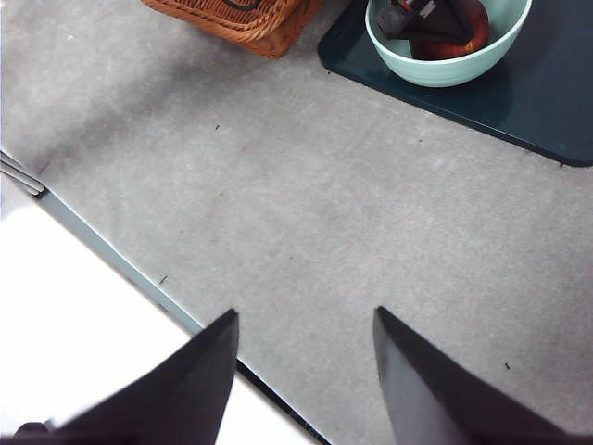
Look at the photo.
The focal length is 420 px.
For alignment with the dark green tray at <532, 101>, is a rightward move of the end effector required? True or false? True
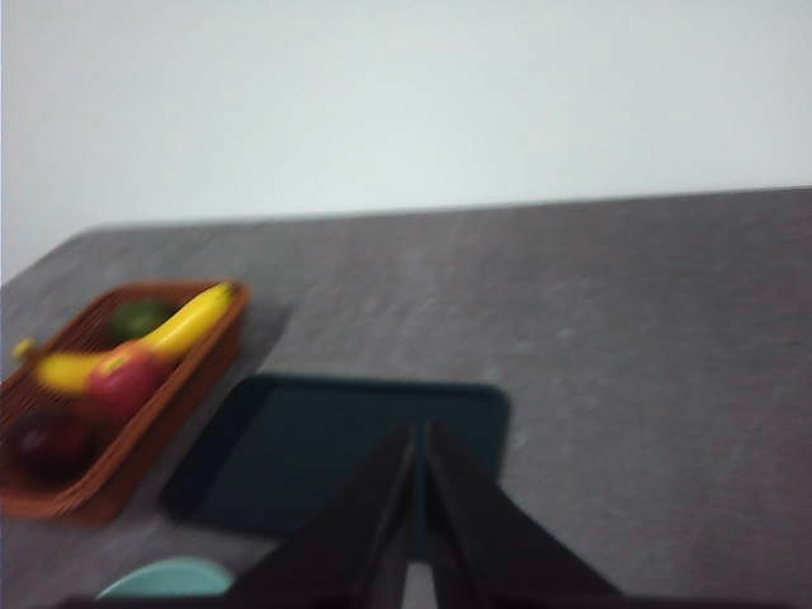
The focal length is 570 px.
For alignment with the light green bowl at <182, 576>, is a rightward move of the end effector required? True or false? False
